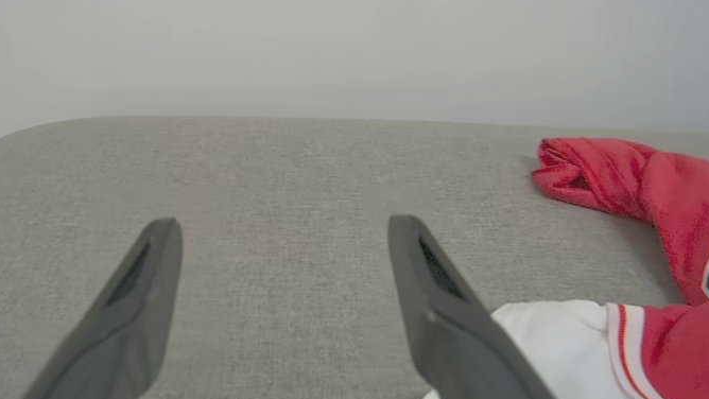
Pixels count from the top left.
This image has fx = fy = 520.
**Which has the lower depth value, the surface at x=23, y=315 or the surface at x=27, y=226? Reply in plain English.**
Of the surface at x=23, y=315 and the surface at x=27, y=226, the shallower in depth is the surface at x=23, y=315.

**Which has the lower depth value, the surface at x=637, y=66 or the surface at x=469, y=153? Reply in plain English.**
Of the surface at x=637, y=66 and the surface at x=469, y=153, the shallower in depth is the surface at x=469, y=153.

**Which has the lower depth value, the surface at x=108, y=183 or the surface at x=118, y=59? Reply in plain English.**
Of the surface at x=108, y=183 and the surface at x=118, y=59, the shallower in depth is the surface at x=108, y=183.

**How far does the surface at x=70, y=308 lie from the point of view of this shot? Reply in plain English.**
From the look of it, the surface at x=70, y=308 is 256 mm from the camera.

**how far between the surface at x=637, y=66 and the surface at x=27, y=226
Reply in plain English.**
The surface at x=637, y=66 and the surface at x=27, y=226 sit about 609 mm from each other.

